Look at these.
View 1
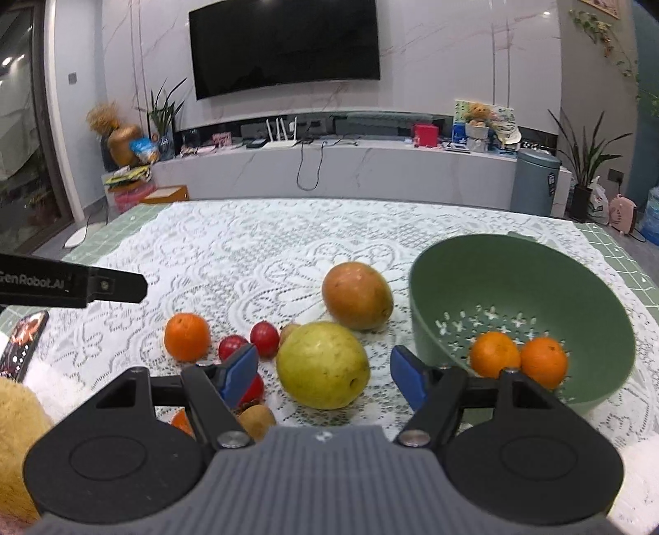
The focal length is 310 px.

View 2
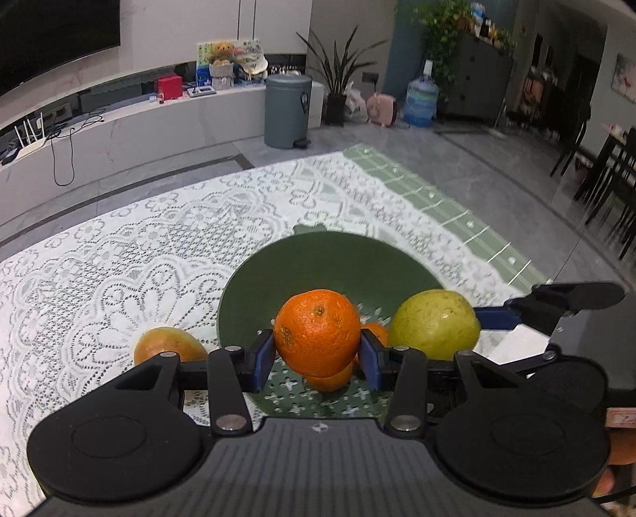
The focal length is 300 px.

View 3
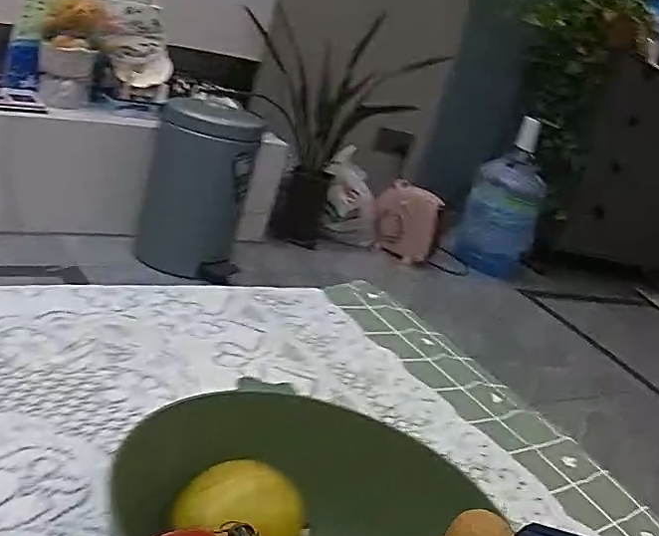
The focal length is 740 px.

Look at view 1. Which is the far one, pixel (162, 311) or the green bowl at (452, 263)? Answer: pixel (162, 311)
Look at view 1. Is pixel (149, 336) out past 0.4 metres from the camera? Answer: no
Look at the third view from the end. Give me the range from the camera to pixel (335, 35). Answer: 1.369 metres
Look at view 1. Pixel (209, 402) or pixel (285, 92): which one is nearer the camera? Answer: pixel (209, 402)
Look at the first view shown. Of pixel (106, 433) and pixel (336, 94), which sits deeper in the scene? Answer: pixel (336, 94)
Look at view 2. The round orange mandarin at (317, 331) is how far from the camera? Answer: 0.130 metres
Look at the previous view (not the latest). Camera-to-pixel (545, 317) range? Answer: 0.141 metres
